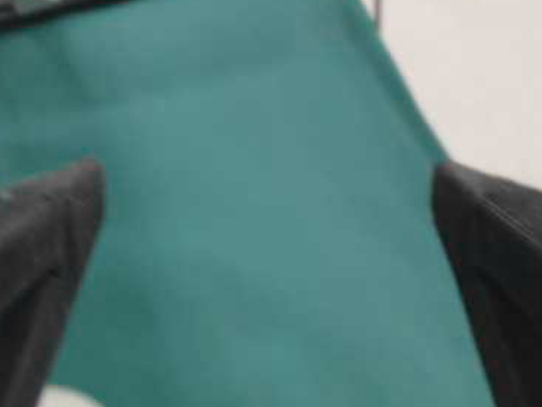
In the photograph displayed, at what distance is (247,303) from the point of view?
461 mm

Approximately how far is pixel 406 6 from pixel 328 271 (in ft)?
2.78

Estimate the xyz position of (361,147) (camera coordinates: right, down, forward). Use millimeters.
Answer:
(50, -31, 525)

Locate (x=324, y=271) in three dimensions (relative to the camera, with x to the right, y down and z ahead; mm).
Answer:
(26, 33, 471)

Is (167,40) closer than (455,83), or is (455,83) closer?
(167,40)

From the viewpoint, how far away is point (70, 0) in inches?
23.82

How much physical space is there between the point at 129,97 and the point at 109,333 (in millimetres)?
165

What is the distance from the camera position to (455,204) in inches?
5.93

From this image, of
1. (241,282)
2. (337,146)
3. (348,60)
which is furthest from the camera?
(348,60)

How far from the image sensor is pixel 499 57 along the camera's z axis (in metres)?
1.17

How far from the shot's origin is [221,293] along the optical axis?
46.6cm

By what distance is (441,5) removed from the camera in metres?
1.24

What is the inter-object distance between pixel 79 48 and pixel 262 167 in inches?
6.20

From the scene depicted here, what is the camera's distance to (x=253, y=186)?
51.0 centimetres

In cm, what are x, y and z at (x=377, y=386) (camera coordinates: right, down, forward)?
(4.8, 8.1, 42.7)

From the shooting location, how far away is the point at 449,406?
0.42 m

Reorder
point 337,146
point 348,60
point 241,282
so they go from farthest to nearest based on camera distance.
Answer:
point 348,60 → point 337,146 → point 241,282

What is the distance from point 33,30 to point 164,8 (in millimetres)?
86

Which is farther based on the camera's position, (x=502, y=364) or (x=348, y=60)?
(x=348, y=60)

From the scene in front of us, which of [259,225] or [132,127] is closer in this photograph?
[259,225]

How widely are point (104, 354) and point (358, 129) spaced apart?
19.1 cm

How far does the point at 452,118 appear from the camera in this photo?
3.622 ft

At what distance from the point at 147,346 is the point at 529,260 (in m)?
0.35
